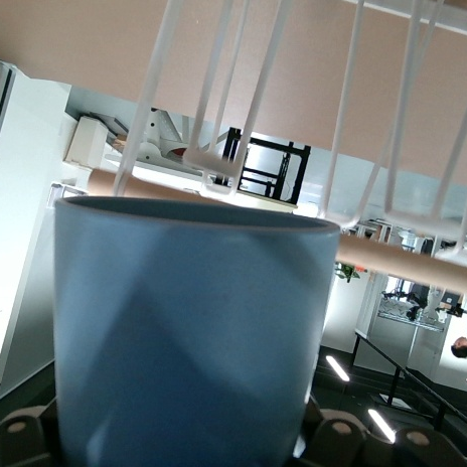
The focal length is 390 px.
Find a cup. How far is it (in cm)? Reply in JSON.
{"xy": [190, 326], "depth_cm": 8.4}
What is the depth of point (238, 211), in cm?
13.5
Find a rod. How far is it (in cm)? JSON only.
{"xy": [413, 262], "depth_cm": 17.0}
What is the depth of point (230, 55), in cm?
36.5
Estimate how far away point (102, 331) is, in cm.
8.8
